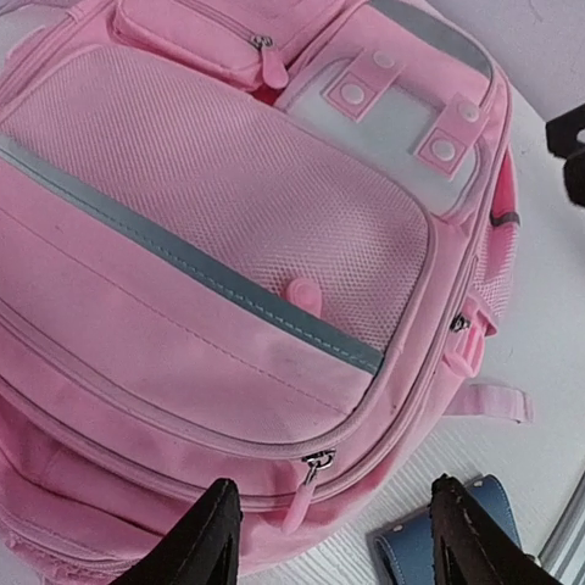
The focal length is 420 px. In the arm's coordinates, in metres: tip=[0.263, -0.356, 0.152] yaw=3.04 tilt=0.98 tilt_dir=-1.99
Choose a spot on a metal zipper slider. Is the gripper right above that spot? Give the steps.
Metal zipper slider: at (318, 462)
Going straight down, the gripper lands at: (272, 486)
Gap right in the image: about 0.015 m
Gap up in the image: about 0.011 m
Image right, in the arm's axes = (cos(yaw), sin(yaw)) = (cos(3.04), sin(3.04)) = (-0.995, 0.101)
Image up, in the arm's axes = (-sin(yaw), cos(yaw)) = (-0.101, -0.995)
Move = gap right * image right + gap up * image up = 0.015 * (-0.995, 0.101) + 0.011 * (-0.101, -0.995) = (-0.016, -0.009) m
New position = tip + move = (0.263, -0.356) + (-0.016, -0.009) = (0.247, -0.365) m
Length of the move = sqrt((-0.016)^2 + (-0.009)^2) = 0.018 m
Lined up (within 0.02 m)? 0.018 < 0.02, so yes
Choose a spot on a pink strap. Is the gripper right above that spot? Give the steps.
Pink strap: at (500, 401)
Going straight down, the gripper lands at: (272, 486)
Gap right in the image: about 0.207 m
Gap up in the image: about 0.059 m
Image right, in the arm's axes = (cos(yaw), sin(yaw)) = (cos(3.04), sin(3.04)) = (-0.995, 0.101)
Image up, in the arm's axes = (-sin(yaw), cos(yaw)) = (-0.101, -0.995)
Move = gap right * image right + gap up * image up = 0.207 * (-0.995, 0.101) + 0.059 * (-0.101, -0.995) = (-0.212, -0.038) m
New position = tip + move = (0.263, -0.356) + (-0.212, -0.038) = (0.051, -0.394) m
Length of the move = sqrt((-0.212)^2 + (-0.038)^2) = 0.215 m
Lined up (within 0.02 m)? 0.215 >= 0.02, so no
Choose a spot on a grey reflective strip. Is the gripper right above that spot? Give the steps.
Grey reflective strip: at (134, 226)
Going straight down, the gripper lands at: (272, 486)
Gap right in the image: about -0.066 m
Gap up in the image: about 0.087 m
Image right, in the arm's axes = (cos(yaw), sin(yaw)) = (cos(3.04), sin(3.04)) = (-0.995, 0.101)
Image up, in the arm's axes = (-sin(yaw), cos(yaw)) = (-0.101, -0.995)
Move = gap right * image right + gap up * image up = -0.066 * (-0.995, 0.101) + 0.087 * (-0.101, -0.995) = (0.057, -0.093) m
New position = tip + move = (0.263, -0.356) + (0.057, -0.093) = (0.320, -0.449) m
Length of the move = sqrt(0.057^2 + (-0.093)^2) = 0.109 m
Lined up (within 0.02 m)? 0.109 >= 0.02, so no
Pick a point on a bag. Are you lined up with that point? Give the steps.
Bag: at (239, 218)
Going straight down, the gripper lands at: (272, 486)
Gap right in the image: about -0.026 m
Gap up in the image: about 0.102 m
Image right, in the arm's axes = (cos(yaw), sin(yaw)) = (cos(3.04), sin(3.04)) = (-0.995, 0.101)
Image up, in the arm's axes = (-sin(yaw), cos(yaw)) = (-0.101, -0.995)
Move = gap right * image right + gap up * image up = -0.026 * (-0.995, 0.101) + 0.102 * (-0.101, -0.995) = (0.016, -0.104) m
New position = tip + move = (0.263, -0.356) + (0.016, -0.104) = (0.279, -0.460) m
Length of the move = sqrt(0.016^2 + (-0.104)^2) = 0.105 m
Lined up (within 0.02 m)? 0.105 >= 0.02, so no
